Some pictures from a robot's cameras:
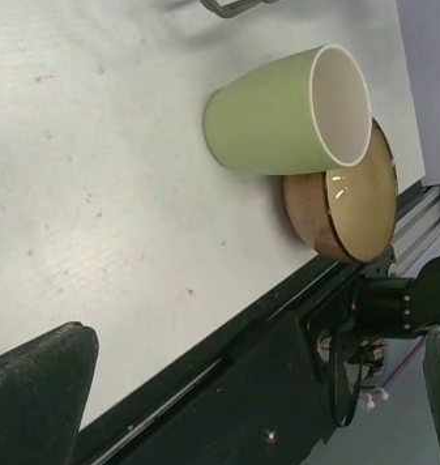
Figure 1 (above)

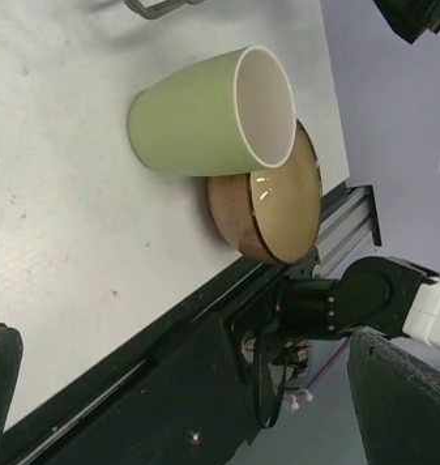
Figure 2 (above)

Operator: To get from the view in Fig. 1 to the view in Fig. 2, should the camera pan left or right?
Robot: Right.
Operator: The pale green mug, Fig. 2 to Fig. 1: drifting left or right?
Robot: Right.
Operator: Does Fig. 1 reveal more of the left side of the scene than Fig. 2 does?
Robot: Yes.
